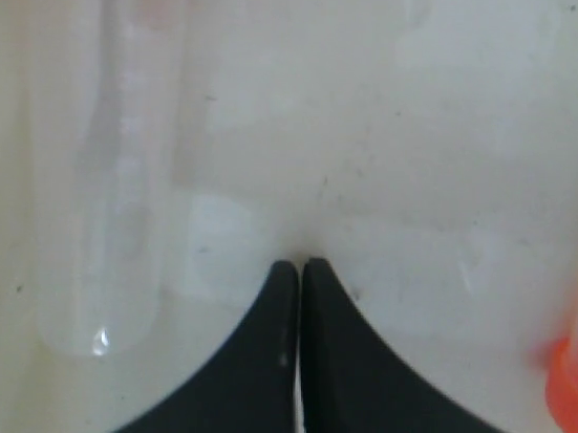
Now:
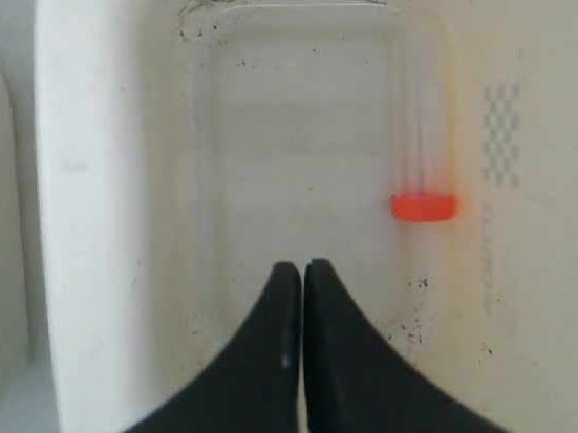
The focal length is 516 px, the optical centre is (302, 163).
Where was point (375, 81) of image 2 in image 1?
[574, 66]
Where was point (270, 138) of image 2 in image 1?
[275, 178]
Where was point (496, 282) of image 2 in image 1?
out of view
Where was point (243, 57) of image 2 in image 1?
out of view
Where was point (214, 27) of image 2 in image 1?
out of view
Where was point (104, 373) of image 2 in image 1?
out of view
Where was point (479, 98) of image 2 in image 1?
out of view
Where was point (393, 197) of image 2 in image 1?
[560, 363]
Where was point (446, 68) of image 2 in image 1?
out of view
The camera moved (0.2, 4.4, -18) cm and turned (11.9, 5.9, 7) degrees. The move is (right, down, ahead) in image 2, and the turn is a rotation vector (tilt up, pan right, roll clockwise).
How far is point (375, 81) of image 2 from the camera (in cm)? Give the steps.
Same point in image 1: (574, 66)
Lens distortion: small
Corrected for the turn = (574, 66) rotated by (-11.9, -5.9, -7) degrees = (498, 149)
Disparity in x = 498 − 375 = 123 px
Pixels from centre = 498 − 302 = 196 px
Depth = (focal length × move right − pixels from centre × move ahead) / disparity = (516 × 0.2 − 196 × (-18)) / 123 = (103.2 − (-3528)) / 123 = 3631.2 / 123 = 29.5 cm
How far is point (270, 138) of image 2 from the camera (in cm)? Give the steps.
Same point in image 1: (275, 178)
Lens distortion: small
Corrected for the turn = (275, 178) rotated by (-11.9, -5.9, -7) degrees = (228, 295)
Disparity in y = 295 − 138 = 157 px
Pixels from centre = 295 − 163 = 132 px
Depth = (focal length × move down − pixels from centre × move ahead) / disparity = (516 × 4.4 − 132 × (-18)) / 157 = (2270.4 − (-2376)) / 157 = 4646.4 / 157 = 29.6 cm
